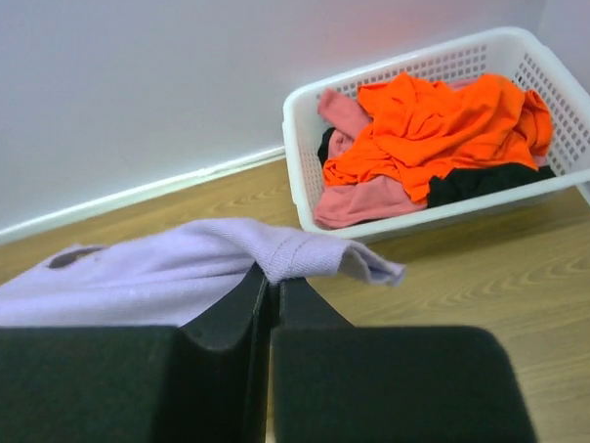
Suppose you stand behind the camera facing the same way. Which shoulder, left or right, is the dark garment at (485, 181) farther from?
left

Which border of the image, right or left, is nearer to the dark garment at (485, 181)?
right

